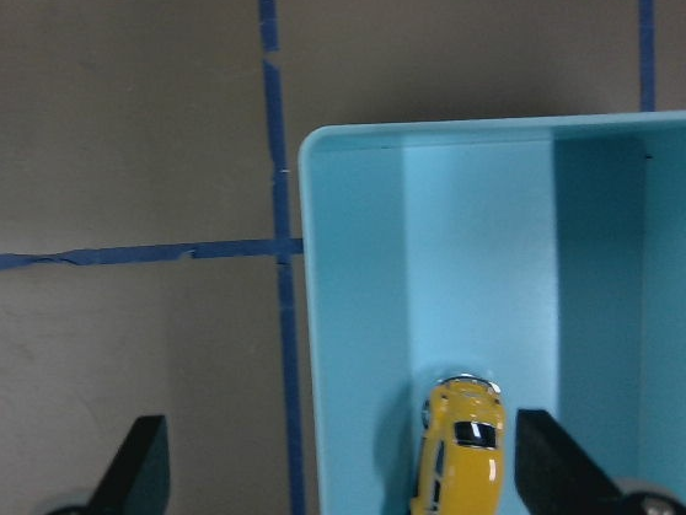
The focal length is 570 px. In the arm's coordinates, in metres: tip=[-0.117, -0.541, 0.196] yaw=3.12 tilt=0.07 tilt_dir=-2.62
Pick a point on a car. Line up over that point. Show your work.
Car: at (462, 416)
Going straight down, the gripper lands at: (295, 295)
Gap right in the picture ~ 0.098 m
Gap up in the picture ~ -0.072 m
Picture right, in the arm's axes = (cos(yaw), sin(yaw)) = (cos(3.12), sin(3.12)) = (-1.000, 0.022)
Picture up, in the arm's axes = (-sin(yaw), cos(yaw)) = (-0.022, -1.000)
Move = gap right * picture right + gap up * picture up = 0.098 * (-1.000, 0.022) + (-0.072) * (-0.022, -1.000) = (-0.096, 0.074) m
Target = tip + move = (-0.117, -0.541) + (-0.096, 0.074) = (-0.213, -0.467) m
Distance to move = sqrt((-0.096)**2 + 0.074**2) = 0.121 m
Already lined up (within 0.02 m)? 0.121 >= 0.02, so no
